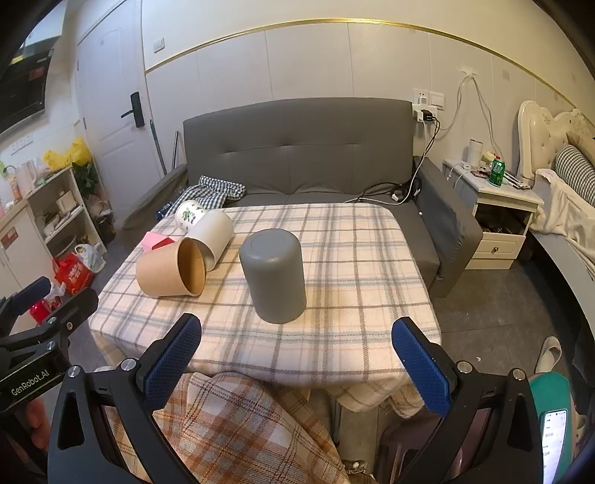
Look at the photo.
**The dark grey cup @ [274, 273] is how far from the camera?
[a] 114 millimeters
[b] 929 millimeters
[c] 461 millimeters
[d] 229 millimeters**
[d]

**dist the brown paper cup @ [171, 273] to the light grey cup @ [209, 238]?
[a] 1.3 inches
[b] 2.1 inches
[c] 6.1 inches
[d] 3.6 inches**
[d]

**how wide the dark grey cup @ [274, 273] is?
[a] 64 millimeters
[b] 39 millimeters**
[a]

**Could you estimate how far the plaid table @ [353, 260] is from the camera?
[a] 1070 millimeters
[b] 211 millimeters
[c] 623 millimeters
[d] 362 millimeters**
[d]

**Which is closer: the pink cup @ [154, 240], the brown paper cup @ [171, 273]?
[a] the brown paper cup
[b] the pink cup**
[a]

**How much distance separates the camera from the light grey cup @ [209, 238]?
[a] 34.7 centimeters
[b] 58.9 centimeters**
[a]

